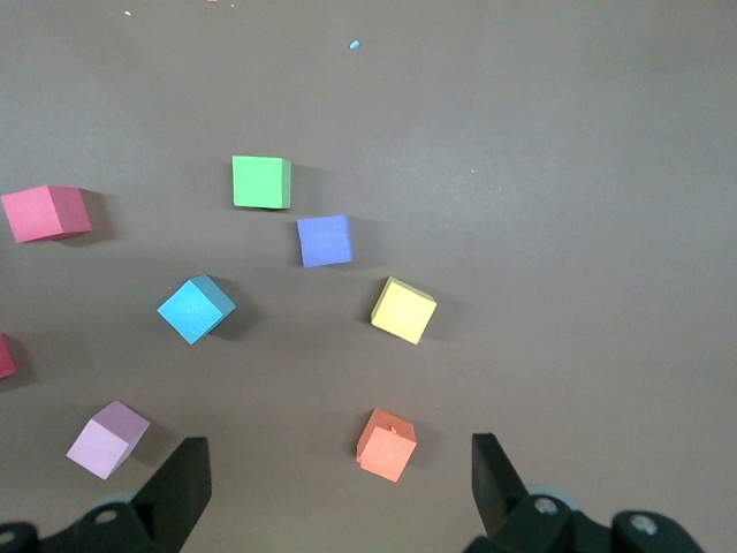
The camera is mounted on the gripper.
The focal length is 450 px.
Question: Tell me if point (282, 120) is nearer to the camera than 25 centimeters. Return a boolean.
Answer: False

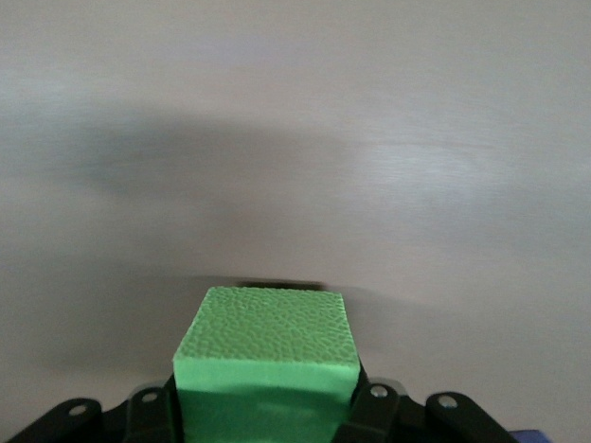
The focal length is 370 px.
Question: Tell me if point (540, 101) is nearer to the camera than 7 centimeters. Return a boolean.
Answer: False

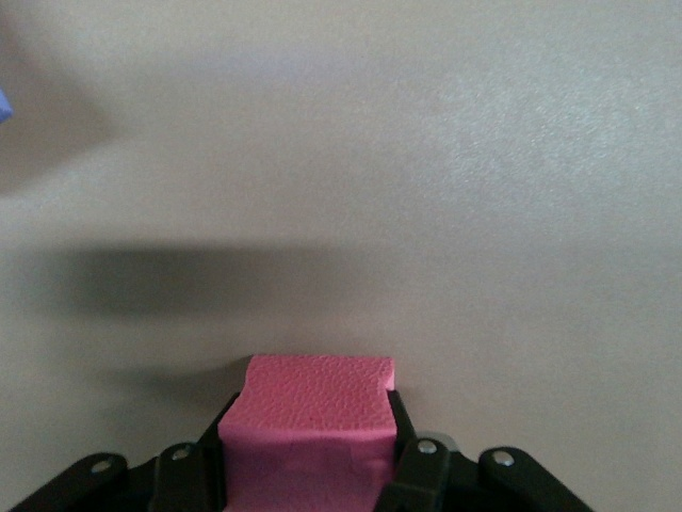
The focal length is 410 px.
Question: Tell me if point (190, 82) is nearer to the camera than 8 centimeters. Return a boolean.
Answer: False

